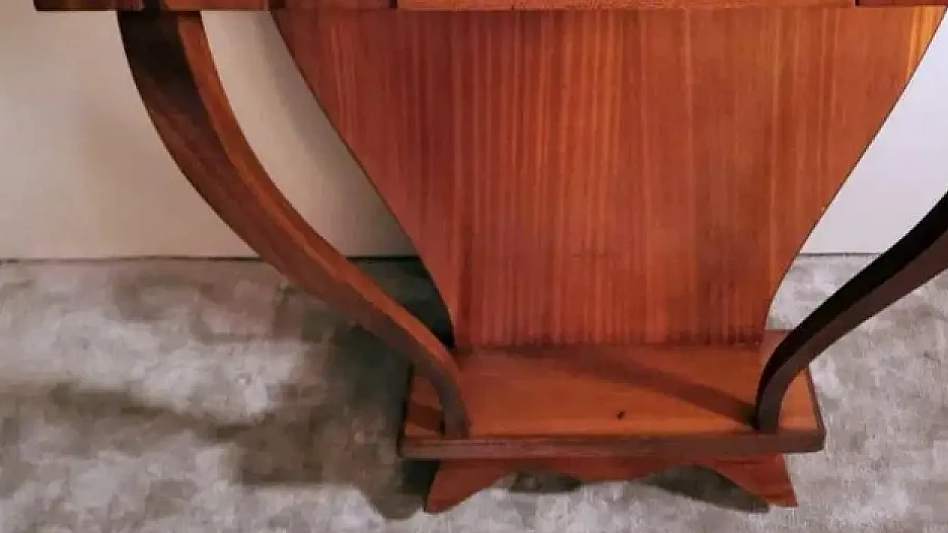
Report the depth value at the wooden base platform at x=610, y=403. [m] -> 1.916 m
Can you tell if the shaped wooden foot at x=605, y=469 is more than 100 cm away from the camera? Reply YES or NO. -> YES
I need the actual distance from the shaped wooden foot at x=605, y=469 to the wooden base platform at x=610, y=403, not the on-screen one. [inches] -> 2.7 in
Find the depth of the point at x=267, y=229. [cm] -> 165.3 cm
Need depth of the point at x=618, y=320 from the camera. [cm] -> 201.0 cm
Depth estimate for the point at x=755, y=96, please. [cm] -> 184.9 cm
